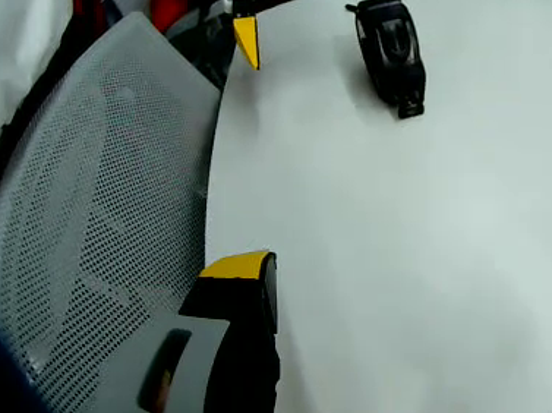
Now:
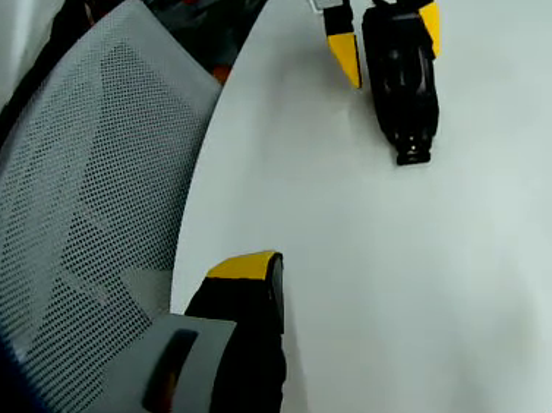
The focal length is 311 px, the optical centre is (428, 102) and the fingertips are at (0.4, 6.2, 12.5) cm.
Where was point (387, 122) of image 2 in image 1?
[385, 90]
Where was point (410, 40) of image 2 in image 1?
[399, 18]
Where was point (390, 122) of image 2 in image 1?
[387, 89]
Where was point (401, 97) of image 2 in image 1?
[395, 67]
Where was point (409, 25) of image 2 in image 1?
[398, 10]
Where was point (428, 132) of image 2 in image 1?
[419, 93]
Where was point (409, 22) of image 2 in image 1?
[396, 7]
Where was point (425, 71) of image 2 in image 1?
[413, 43]
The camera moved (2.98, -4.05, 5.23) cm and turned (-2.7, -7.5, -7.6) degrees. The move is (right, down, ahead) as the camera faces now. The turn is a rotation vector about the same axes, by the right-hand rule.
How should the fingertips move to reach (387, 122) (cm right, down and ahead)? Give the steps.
Same point in image 1: (385, 90)
Lens distortion: small
Corrected for the turn = (385, 90) rotated by (2.7, 7.5, 7.6) degrees = (429, 73)
Disparity in y = 73 - 122 = -49 px
Pixels from centre = 73 - 102 = -29 px
Depth = (focal length × move down - pixels from centre × move ahead) / disparity = (311 × (-4.05) - (-29) × 5.23) / (-49) = (-1259.55 - (-151.67)) / (-49) = -1107.88 / (-49) = 22.6 cm
Right of the camera = (x - centre x) × depth / focal length = (387 - 428) × 22.6 / 311 = -3.0 cm
Down from the camera = (y - centre y) × depth / focal length = (122 - 102) × 22.6 / 311 = 1.5 cm
From the fingertips = (right, down, depth) - fingertips = (-3.0, 1.5, 22.6) - (0.4, 6.2, 12.5) = (-3.4, -4.7, 10.1) cm
If I closed now, would that point be between the fingertips? no
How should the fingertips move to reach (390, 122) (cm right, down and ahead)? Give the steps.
Same point in image 1: (387, 89)
Lens distortion: small
Corrected for the turn = (387, 89) rotated by (2.7, 7.5, 7.6) degrees = (431, 72)
Disparity in y = 72 - 122 = -50 px
Pixels from centre = 72 - 102 = -30 px
Depth = (focal length × move down - pixels from centre × move ahead) / disparity = (311 × (-4.05) - (-30) × 5.23) / (-50) = (-1259.55 - (-156.9)) / (-50) = -1102.65 / (-50) = 22.1 cm
Right of the camera = (x - centre x) × depth / focal length = (390 - 428) × 22.1 / 311 = -2.7 cm
Down from the camera = (y - centre y) × depth / focal length = (122 - 102) × 22.1 / 311 = 1.4 cm
From the fingertips = (right, down, depth) - fingertips = (-2.7, 1.4, 22.1) - (0.4, 6.2, 12.5) = (-3.1, -4.8, 9.6) cm
If I closed now, would that point be between the fingertips? no
